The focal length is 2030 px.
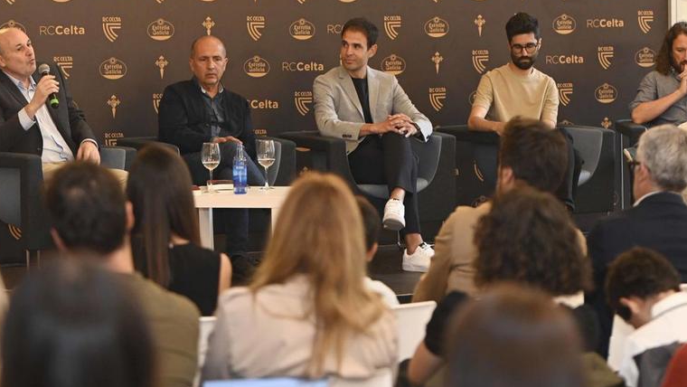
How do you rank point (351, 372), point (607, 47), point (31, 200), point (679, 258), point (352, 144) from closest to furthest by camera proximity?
1. point (351, 372)
2. point (679, 258)
3. point (31, 200)
4. point (352, 144)
5. point (607, 47)

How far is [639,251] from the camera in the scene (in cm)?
495

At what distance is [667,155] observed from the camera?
6222 millimetres

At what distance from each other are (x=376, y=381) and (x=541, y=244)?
497 millimetres

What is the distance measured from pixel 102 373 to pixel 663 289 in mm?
2983

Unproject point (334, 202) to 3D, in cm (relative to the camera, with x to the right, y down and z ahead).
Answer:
(-2, 2, 434)

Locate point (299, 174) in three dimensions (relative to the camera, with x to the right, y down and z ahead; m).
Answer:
(-0.26, -0.12, 12.26)

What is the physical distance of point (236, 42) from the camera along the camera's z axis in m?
12.3

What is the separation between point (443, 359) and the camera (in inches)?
177

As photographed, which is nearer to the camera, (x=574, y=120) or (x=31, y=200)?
(x=31, y=200)

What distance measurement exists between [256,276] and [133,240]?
1.11 m

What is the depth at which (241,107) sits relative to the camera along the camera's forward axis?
38.2ft

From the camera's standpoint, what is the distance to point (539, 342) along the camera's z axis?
187 cm

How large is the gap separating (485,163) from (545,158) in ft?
18.7

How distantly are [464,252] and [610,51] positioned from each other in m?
7.95

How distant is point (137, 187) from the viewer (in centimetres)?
557

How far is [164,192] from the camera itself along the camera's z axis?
5.56 meters

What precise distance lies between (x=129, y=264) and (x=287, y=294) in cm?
38

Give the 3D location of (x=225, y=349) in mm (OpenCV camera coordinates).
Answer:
(-249, 329, 4294)

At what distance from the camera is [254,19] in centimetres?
1236

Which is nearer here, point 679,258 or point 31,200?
point 679,258

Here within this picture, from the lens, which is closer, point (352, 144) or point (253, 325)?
point (253, 325)

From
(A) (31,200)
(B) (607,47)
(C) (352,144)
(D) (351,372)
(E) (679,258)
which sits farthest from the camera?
(B) (607,47)
